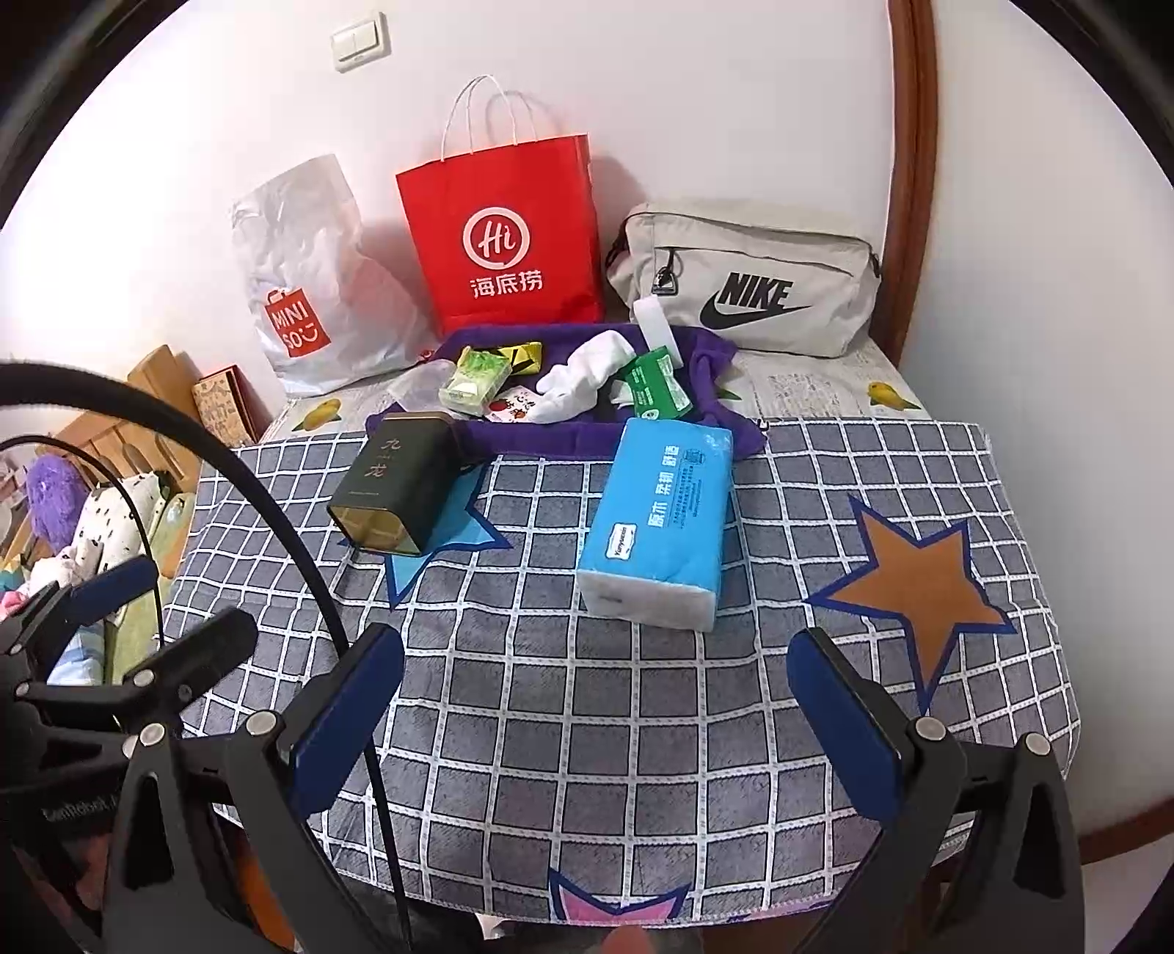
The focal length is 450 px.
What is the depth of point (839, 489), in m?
0.369
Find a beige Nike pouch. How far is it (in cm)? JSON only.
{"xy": [749, 279], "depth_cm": 48.0}
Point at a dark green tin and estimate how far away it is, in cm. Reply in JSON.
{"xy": [393, 485], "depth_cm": 33.5}
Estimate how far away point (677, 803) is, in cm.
21.7
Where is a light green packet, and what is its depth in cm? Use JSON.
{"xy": [474, 379], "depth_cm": 45.9}
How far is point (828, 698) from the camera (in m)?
0.083
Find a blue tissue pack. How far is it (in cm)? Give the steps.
Position in the image: (661, 514)
Endpoints: (596, 510), (724, 531)
Size in pixels = √((724 − 596)² + (531 − 510)²) = 130 px
Actual size ≈ 8.6 cm
Distance from the camera = focal length × actual size ÷ size in pixels = 450 × 8.6 ÷ 130 = 29.8 cm
